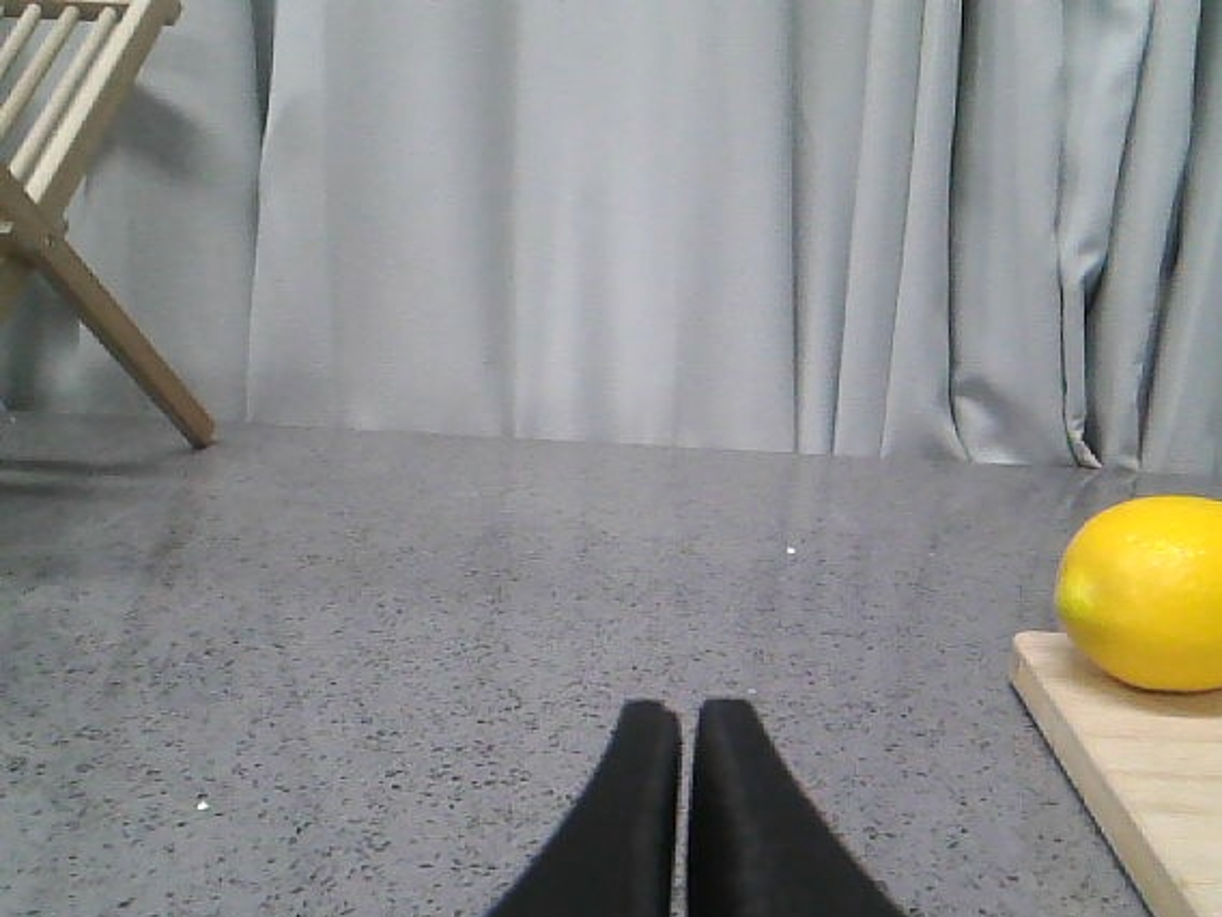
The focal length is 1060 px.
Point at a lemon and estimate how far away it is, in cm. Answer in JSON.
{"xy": [1182, 593], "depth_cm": 33.3}
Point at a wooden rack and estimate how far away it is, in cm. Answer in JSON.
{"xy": [100, 306], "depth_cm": 54.9}
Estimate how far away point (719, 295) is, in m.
0.708
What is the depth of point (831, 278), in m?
0.713
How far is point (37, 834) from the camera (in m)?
0.291
